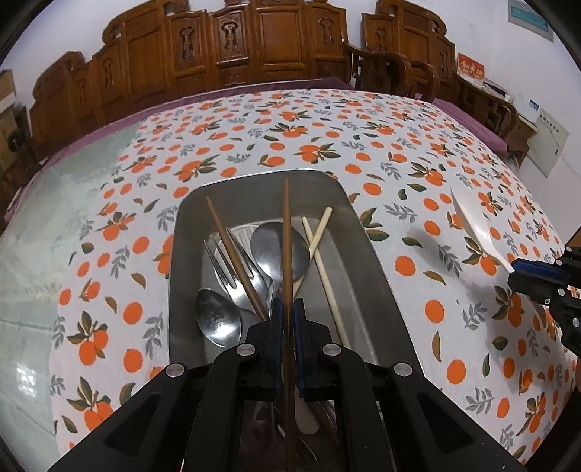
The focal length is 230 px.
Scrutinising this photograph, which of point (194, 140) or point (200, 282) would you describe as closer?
point (200, 282)

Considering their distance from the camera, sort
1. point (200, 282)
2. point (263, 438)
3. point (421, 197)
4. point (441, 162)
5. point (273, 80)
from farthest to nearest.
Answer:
point (273, 80), point (441, 162), point (421, 197), point (200, 282), point (263, 438)

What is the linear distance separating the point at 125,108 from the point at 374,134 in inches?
50.69

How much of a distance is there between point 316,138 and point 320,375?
32.4cm

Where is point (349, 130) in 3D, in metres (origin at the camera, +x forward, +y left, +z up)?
(0.347, -0.099, 0.178)

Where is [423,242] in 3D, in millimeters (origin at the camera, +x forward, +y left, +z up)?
(202, -133, -5)

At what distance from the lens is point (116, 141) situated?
1.286 feet

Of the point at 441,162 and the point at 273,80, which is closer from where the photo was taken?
the point at 441,162

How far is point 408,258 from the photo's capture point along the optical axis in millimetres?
190

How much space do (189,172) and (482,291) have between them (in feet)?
1.215

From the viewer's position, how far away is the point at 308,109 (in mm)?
404

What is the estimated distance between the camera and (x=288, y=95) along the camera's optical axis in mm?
470

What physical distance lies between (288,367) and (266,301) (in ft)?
0.148

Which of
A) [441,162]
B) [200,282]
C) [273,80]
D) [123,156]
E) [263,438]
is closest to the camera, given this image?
[263,438]

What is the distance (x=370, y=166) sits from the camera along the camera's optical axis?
0.279 metres

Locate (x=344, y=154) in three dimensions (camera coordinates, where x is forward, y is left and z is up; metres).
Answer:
(0.295, -0.074, 0.112)

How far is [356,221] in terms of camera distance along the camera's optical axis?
14.8cm

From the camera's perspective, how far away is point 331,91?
50.1cm

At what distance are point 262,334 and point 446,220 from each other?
24.3cm

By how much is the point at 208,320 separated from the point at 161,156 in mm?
297

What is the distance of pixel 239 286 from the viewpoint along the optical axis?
15.3 centimetres

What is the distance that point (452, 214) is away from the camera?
0.750ft
